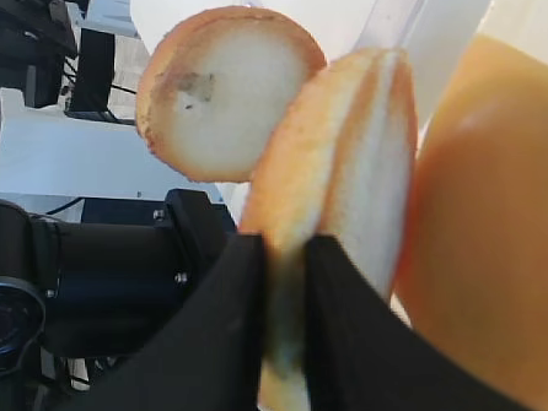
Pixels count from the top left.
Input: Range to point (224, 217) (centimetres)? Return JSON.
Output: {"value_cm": 46.7}
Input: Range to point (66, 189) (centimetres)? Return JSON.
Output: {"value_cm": 93.4}
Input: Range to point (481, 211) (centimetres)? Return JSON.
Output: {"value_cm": 16.3}
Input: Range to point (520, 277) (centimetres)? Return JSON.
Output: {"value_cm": 15.1}
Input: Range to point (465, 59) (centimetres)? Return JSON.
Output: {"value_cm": 17.7}
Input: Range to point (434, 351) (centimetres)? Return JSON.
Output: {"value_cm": 7.9}
